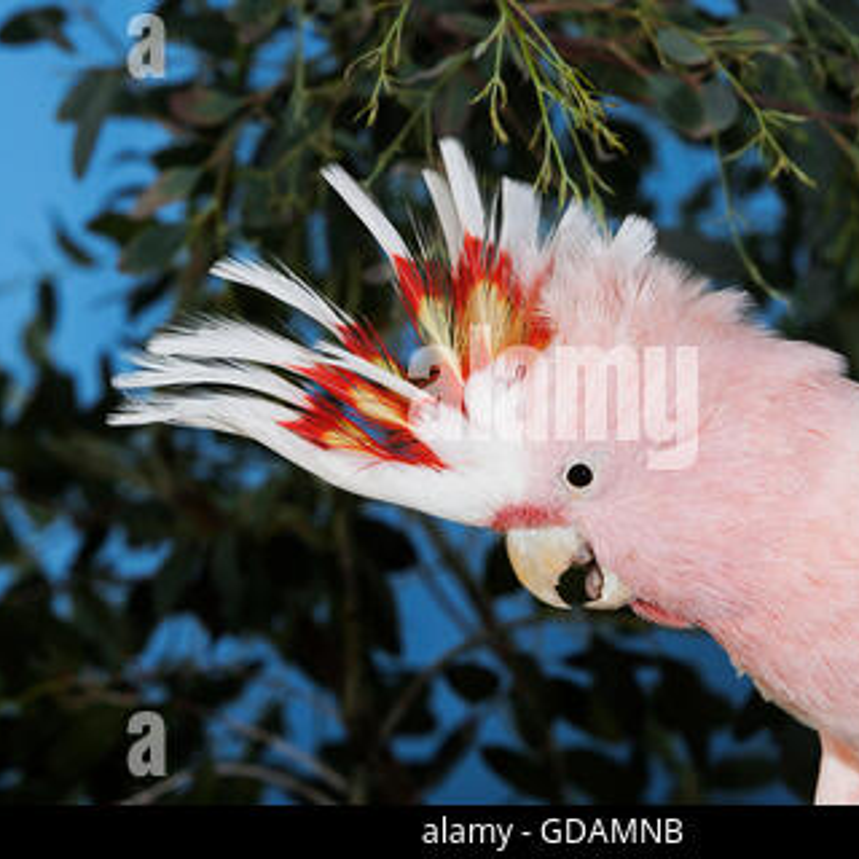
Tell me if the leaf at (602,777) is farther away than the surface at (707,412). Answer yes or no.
Yes

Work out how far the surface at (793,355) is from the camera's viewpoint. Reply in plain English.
From the lens, the surface at (793,355) is about 43.6 centimeters away.

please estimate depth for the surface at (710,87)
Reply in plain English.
The distance between the lens and the surface at (710,87) is 46.9 centimeters.

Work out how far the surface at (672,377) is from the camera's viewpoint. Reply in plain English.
The distance between the camera and the surface at (672,377) comes out to 42.2 centimeters.

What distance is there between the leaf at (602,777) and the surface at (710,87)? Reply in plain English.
The segment joining the leaf at (602,777) and the surface at (710,87) has a length of 25.2 centimeters.

